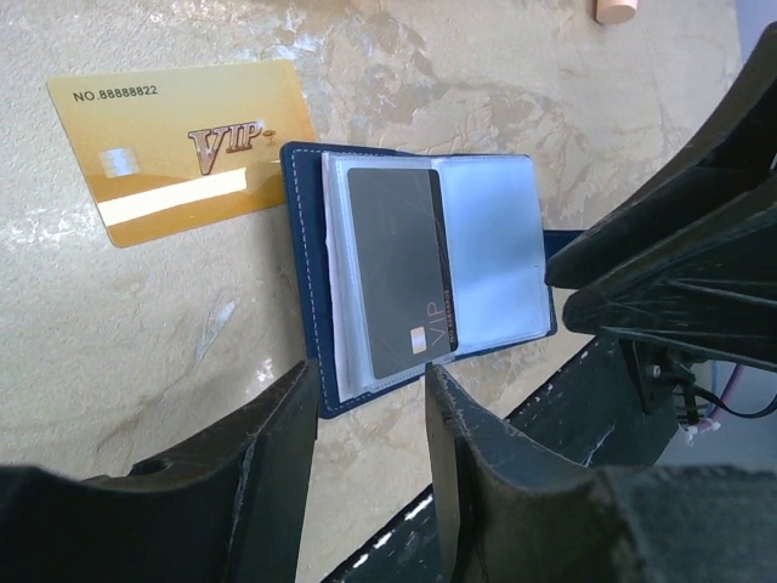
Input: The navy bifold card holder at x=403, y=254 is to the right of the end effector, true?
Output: yes
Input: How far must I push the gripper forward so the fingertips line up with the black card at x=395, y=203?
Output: about 8.0 centimetres
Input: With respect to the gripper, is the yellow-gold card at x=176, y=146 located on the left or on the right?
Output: left
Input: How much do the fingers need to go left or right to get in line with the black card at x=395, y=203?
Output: right: 0.8 centimetres
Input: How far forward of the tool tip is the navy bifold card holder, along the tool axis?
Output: about 6.6 centimetres
